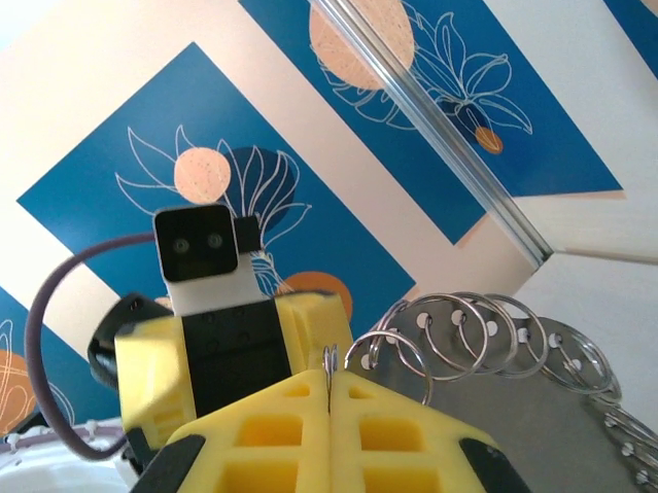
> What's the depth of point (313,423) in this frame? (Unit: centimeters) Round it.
Around 7 centimeters.
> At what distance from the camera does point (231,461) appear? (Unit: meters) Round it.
0.06 meters or so.
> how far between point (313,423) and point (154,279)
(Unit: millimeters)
Estimated: 731 millimeters.
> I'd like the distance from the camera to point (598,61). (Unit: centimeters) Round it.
Close to 44 centimeters.
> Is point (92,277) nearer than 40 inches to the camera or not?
yep
